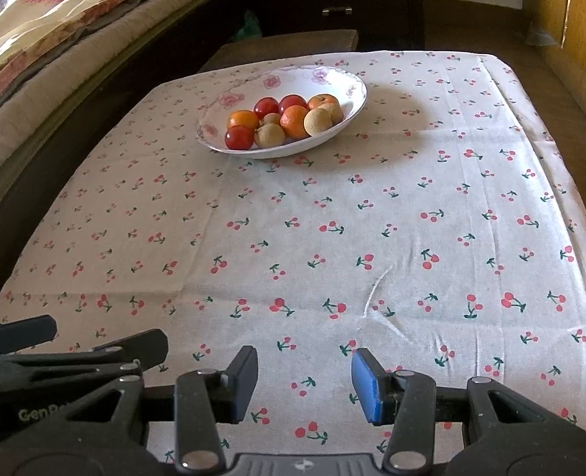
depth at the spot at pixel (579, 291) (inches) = 7.6
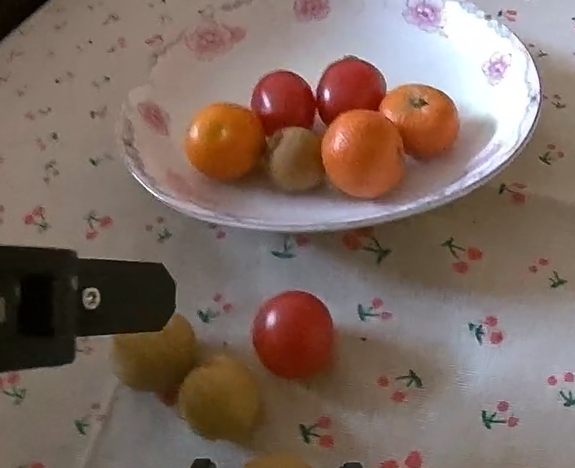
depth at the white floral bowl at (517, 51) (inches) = 9.2
